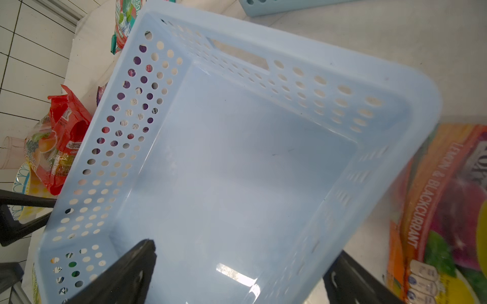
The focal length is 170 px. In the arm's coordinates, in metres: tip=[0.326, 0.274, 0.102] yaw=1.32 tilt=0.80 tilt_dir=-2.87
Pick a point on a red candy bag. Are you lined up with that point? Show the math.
Red candy bag: at (53, 143)
Spot straight below the gripper: (275, 225)
Offset right in the image ≈ -0.409 m
Offset up in the image ≈ 0.110 m
Image right, in the arm's axes = (cos(yaw), sin(yaw)) = (cos(1.32), sin(1.32)) = (0.248, 0.969)
Image up, in the arm's axes = (-sin(yaw), cos(yaw)) = (-0.969, 0.248)
Move = offset right × image right + offset up × image up = -0.409 × (0.248, 0.969) + 0.110 × (-0.969, 0.248) = (-0.208, -0.369) m
New position = tip + move = (0.326, 0.274) + (-0.208, -0.369) = (0.118, -0.095) m
Length of the move = √((-0.208)² + (-0.369)²) = 0.424 m
Lined up (within 0.02 m)? 0.424 ≥ 0.02, so no
